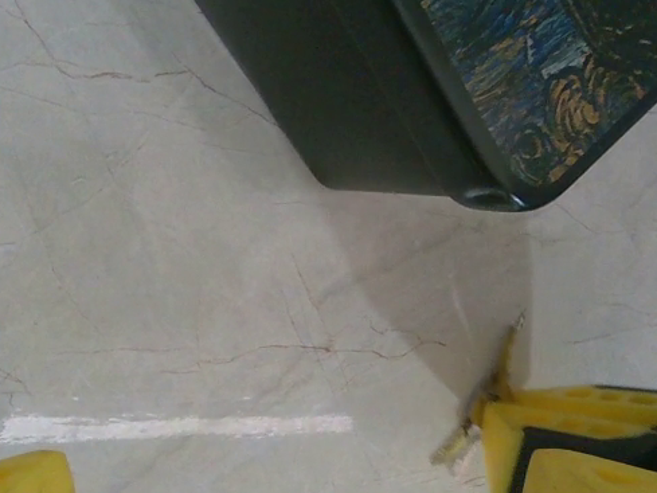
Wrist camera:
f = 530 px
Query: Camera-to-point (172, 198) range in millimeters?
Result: 161 mm
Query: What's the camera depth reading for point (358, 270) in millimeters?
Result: 192 mm
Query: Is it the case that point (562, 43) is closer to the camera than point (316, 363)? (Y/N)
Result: Y
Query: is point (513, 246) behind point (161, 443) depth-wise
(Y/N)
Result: Y
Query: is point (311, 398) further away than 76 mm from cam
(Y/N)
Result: Y
